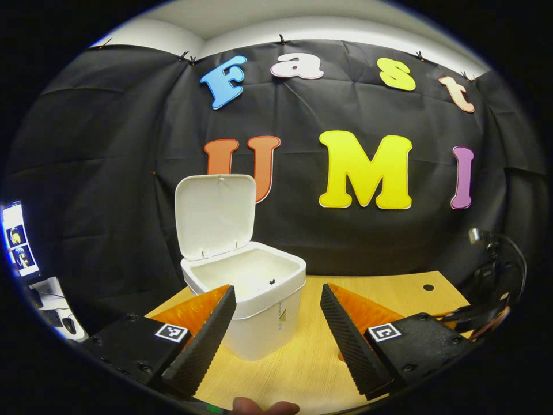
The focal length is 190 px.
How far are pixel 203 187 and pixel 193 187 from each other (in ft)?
0.067

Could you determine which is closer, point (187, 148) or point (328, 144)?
point (328, 144)

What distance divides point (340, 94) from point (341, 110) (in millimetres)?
90

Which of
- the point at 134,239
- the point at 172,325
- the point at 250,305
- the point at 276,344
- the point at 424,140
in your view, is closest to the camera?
the point at 172,325

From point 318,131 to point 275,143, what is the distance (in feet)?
0.542

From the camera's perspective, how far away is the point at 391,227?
1.873 feet

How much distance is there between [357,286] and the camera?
596 millimetres

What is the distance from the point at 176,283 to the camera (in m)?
0.812

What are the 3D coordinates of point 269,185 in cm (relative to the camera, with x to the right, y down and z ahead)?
(-2.4, -9.1, 65.8)

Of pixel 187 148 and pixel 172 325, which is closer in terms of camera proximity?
pixel 172 325

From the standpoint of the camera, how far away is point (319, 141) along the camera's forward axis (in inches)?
23.43

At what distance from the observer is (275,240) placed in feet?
2.258

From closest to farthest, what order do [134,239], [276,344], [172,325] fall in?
[172,325] < [276,344] < [134,239]

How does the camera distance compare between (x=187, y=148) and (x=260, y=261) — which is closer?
(x=260, y=261)

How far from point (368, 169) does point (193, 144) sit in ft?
2.315

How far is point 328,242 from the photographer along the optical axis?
0.642m

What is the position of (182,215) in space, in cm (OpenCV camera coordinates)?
(-18.0, 1.6, 32.0)

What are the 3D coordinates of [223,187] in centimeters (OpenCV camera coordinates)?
(-11.2, -4.9, 37.3)

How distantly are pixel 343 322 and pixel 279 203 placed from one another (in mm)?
587

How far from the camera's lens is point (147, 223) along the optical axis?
0.700 metres

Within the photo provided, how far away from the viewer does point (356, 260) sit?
2.098 feet

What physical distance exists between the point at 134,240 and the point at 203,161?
51.6 cm

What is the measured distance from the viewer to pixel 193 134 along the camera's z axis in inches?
27.48
